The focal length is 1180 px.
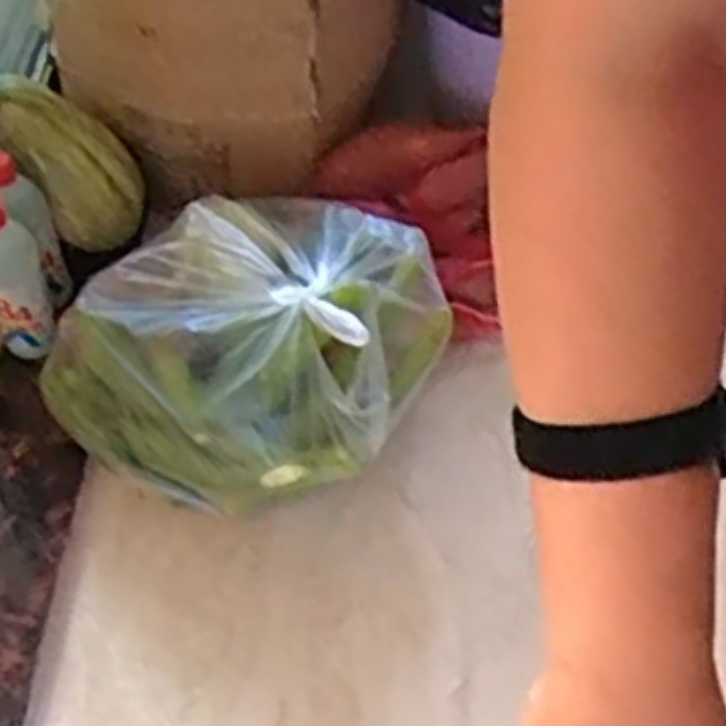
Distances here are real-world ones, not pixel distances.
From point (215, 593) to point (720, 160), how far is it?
2.484 ft

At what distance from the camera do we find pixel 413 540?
42.53 inches

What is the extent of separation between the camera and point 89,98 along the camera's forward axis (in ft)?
3.628

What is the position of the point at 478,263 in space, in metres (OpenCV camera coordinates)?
(0.112, -0.098, 1.175)

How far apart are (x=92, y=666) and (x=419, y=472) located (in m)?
0.345

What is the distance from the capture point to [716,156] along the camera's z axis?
37.5 cm

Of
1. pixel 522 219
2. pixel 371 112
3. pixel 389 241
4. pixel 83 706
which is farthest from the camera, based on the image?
pixel 371 112

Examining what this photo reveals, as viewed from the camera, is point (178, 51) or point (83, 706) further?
point (178, 51)

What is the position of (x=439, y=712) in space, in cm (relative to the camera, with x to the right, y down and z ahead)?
(6.1, 28.4, 97.1)

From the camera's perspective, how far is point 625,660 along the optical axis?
0.415m

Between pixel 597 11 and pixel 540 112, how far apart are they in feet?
0.118

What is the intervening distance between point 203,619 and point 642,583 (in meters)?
0.679

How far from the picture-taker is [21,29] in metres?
1.323

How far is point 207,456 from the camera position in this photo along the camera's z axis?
1.022 meters

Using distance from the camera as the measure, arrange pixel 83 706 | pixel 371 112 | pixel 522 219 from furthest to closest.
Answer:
pixel 371 112, pixel 83 706, pixel 522 219

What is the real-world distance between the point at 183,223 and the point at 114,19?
0.204 m

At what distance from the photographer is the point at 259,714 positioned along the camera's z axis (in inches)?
38.37

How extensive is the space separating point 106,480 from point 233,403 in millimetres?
169

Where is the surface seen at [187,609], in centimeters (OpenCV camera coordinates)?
(-15.5, 21.7, 102.9)

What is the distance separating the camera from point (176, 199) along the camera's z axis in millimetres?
1265

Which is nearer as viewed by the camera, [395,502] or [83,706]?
[83,706]

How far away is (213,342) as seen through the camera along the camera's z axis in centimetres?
98.9

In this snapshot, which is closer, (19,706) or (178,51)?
(19,706)
